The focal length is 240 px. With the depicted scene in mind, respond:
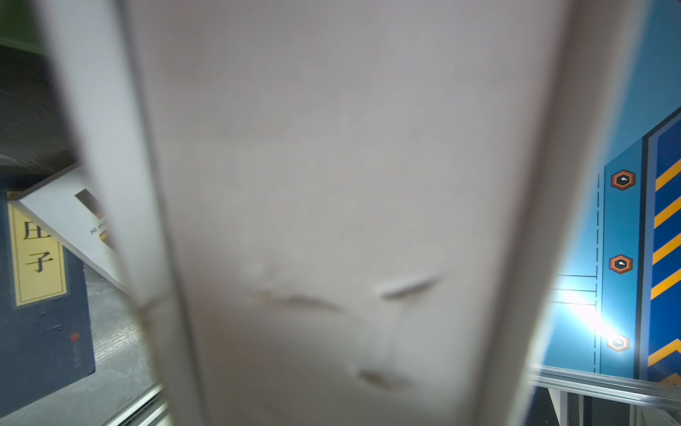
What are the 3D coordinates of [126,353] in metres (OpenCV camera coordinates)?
(-0.243, 0.159, 0.281)

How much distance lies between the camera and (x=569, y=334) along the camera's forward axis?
24.33 inches

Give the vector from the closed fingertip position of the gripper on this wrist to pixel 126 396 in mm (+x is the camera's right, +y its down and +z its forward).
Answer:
(-242, 156, 184)

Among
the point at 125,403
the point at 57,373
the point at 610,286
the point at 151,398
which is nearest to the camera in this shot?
the point at 57,373

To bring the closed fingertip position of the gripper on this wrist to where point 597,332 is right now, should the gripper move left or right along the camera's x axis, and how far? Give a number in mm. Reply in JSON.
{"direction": "right", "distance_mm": 675}

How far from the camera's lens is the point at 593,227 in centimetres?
59.6

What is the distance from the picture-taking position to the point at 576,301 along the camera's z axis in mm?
619

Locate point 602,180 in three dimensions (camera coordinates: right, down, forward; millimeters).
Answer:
(659, -65, 582)

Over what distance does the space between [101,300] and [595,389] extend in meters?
1.012

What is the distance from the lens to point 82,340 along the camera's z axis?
23.2cm

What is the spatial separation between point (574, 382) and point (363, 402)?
879mm

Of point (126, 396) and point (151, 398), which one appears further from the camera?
point (151, 398)

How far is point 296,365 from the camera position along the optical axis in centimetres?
7.0

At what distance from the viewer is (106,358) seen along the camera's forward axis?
26.4 centimetres

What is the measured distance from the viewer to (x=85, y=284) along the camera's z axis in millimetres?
236

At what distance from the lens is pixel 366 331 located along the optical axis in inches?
2.58

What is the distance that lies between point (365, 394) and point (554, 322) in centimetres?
83.2

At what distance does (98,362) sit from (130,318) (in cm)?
4.4

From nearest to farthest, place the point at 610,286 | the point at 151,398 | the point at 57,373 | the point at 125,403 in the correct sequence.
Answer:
the point at 57,373, the point at 125,403, the point at 151,398, the point at 610,286

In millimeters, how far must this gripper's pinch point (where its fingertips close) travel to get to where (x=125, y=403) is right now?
345

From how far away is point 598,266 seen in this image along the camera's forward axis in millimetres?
599

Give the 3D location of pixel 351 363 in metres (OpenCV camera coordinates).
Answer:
(0.005, 0.041, 0.067)

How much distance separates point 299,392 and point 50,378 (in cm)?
29.5

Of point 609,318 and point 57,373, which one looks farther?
point 609,318

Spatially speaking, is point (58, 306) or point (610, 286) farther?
point (610, 286)
